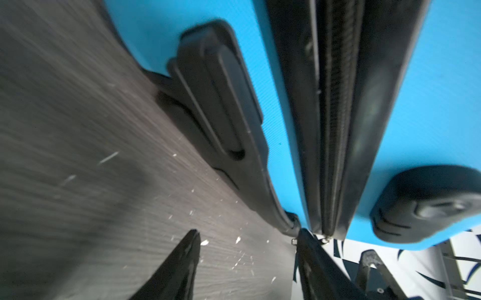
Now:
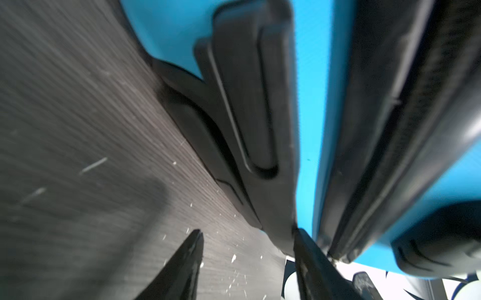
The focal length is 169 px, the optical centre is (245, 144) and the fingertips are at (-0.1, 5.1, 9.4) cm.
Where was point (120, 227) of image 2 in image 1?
[132, 207]
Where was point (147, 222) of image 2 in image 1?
[153, 203]
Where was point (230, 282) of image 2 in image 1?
[235, 261]
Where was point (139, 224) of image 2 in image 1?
[148, 205]
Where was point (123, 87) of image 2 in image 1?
[126, 95]
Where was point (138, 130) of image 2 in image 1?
[141, 129]
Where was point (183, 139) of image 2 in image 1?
[180, 134]
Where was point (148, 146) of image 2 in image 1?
[150, 141]
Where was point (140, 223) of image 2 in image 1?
[148, 204]
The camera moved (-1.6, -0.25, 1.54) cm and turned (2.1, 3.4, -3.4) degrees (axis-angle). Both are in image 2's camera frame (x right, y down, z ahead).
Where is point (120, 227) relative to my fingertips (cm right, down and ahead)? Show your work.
Same point in image 1: (132, 207)
Lens distortion: small
Corrected for the turn = (132, 207) rotated by (-2.1, -3.4, 3.4) degrees = (111, 210)
Shift in y = 210 - 227 = -17 px
Pixels from centre = 210 - 144 = 66 px
Depth = (focal length · move down - pixels from centre · move ahead) / shift = (169 · (-0.25) - 66 · 1.54) / (-17) = (-42.25 - 101.64) / (-17) = -143.89 / (-17) = 8.5 cm
Right of the camera ≈ -6.3 cm
Down from the camera ≈ 4.0 cm
From the fingertips = (right, down, depth) - fingertips = (-6.3, 4.0, 8.5) - (-0.1, 5.1, 9.4) = (-6.2, -1.1, -0.9) cm
Between the fingers? no
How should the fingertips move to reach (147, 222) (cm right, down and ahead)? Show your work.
Same point in image 1: (153, 203)
Lens distortion: small
Corrected for the turn = (153, 203) rotated by (-2.1, -3.4, 3.4) degrees = (134, 206)
Shift in y = 206 - 222 = -16 px
Pixels from centre = 206 - 144 = 62 px
Depth = (focal length · move down - pixels from centre · move ahead) / shift = (169 · (-0.25) - 62 · 1.54) / (-16) = (-42.25 - 95.48) / (-16) = -137.73 / (-16) = 8.6 cm
Right of the camera ≈ -5.1 cm
Down from the camera ≈ 3.8 cm
From the fingertips = (right, down, depth) - fingertips = (-5.1, 3.8, 8.6) - (-0.1, 5.1, 9.4) = (-5.0, -1.3, -0.8) cm
Between the fingers? maybe
